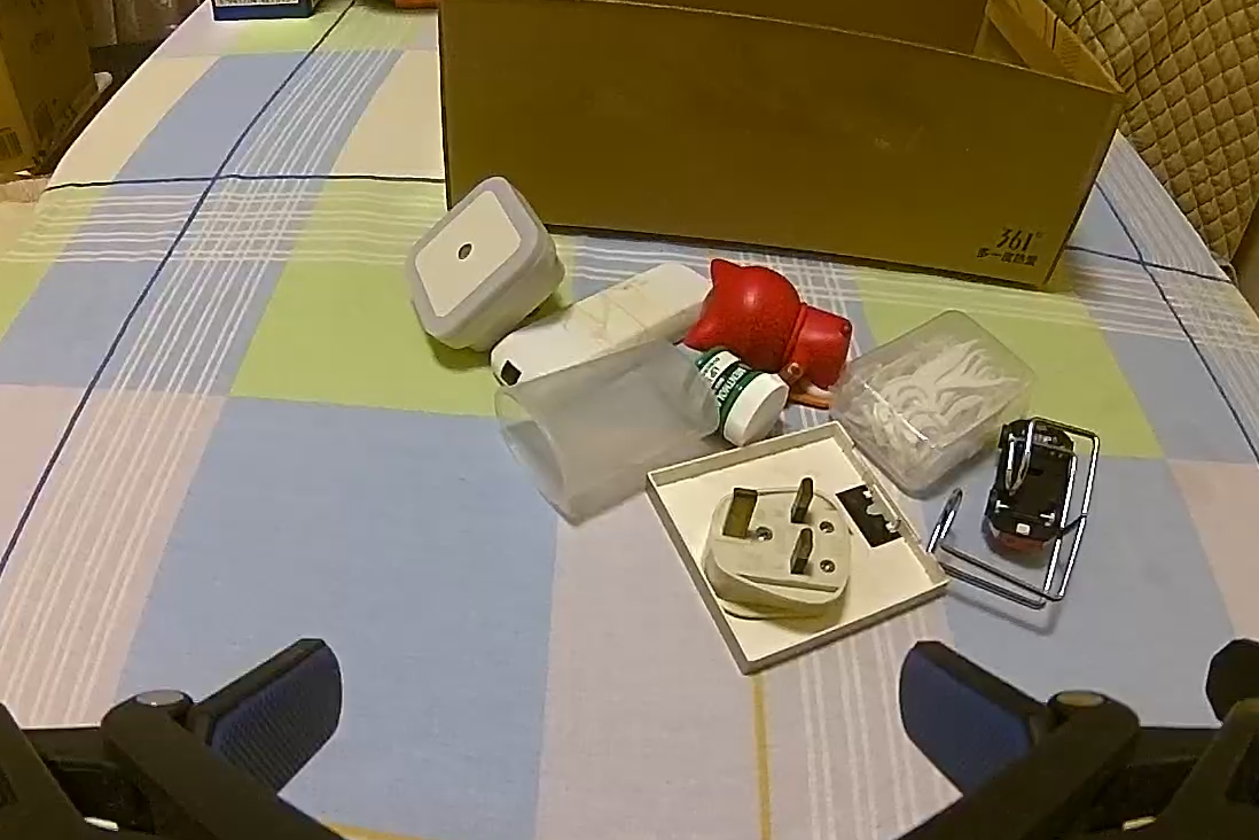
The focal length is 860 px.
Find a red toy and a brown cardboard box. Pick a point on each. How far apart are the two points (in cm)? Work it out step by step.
Red toy: at (753, 315), depth ≈ 34.8 cm
Brown cardboard box: at (696, 71), depth ≈ 35.4 cm
Gap across the image ≈ 11.3 cm
Depth gap = 35.4 - 34.8 = 0.6 cm
Distance = sqrt(gap across the image^2 + depth gap^2) = sqrt(11.3^2 + 0.6^2) = 11.3 cm
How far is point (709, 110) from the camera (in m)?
0.37
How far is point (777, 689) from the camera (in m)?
0.27
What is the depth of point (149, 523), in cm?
29.2
